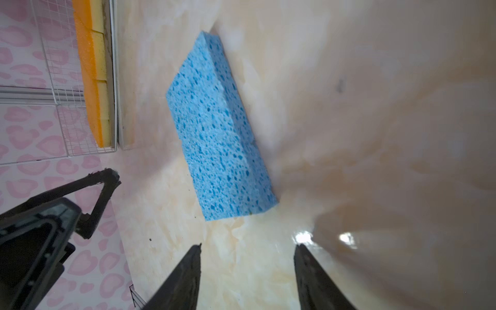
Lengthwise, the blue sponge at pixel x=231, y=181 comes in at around 11.6cm.
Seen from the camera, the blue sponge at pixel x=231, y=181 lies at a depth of 12.0cm.
